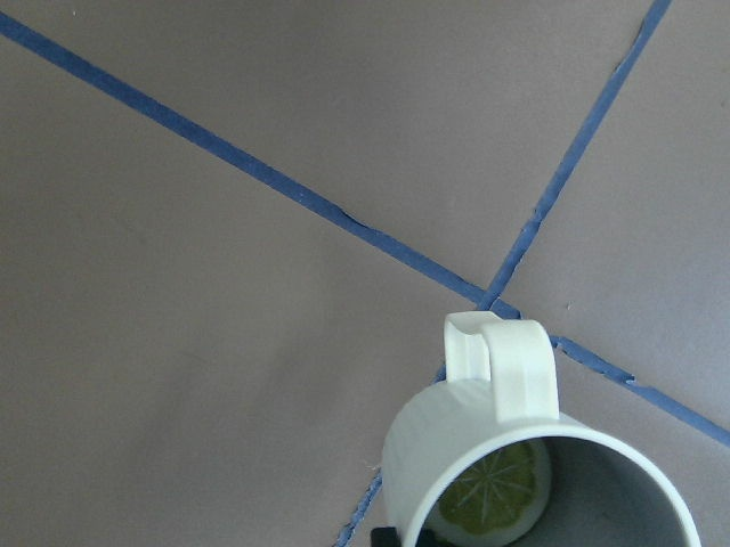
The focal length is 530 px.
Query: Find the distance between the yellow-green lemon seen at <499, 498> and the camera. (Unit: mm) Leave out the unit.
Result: 204
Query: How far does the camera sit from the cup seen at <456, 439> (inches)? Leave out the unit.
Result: 6.0
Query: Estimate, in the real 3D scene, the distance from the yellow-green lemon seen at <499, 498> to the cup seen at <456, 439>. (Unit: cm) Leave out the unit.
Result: 7.0
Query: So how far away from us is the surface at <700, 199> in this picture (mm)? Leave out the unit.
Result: 350
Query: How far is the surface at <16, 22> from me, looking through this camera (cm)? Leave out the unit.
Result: 26.9
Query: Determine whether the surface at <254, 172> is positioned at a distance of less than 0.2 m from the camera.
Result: nope
